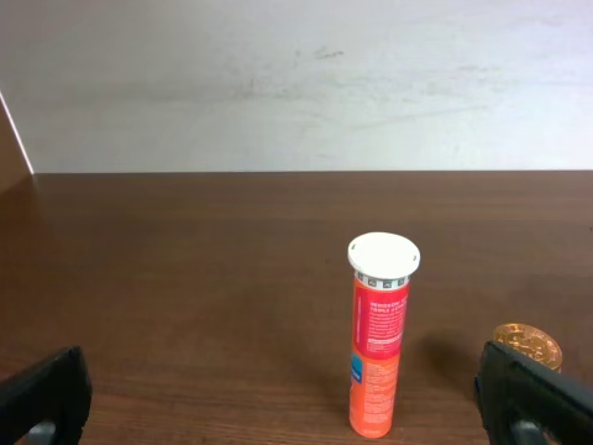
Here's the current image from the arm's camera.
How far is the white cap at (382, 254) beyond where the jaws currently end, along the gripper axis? ~9.2 centimetres.
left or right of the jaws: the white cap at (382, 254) Right.
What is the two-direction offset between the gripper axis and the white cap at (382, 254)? Right: 4.5 centimetres, down: 2.3 centimetres.
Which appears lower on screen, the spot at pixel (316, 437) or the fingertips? The spot at pixel (316, 437).
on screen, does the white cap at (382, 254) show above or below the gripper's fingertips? Above.
